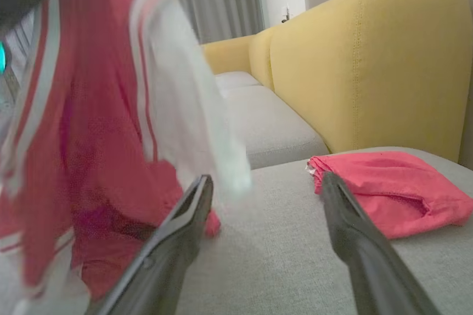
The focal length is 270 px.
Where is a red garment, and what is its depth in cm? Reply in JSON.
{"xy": [413, 202], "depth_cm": 29.4}
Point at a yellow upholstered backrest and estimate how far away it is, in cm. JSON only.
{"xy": [371, 54], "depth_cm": 55.3}
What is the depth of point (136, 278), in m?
0.065
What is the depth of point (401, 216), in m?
0.280
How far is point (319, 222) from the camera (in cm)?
31.1
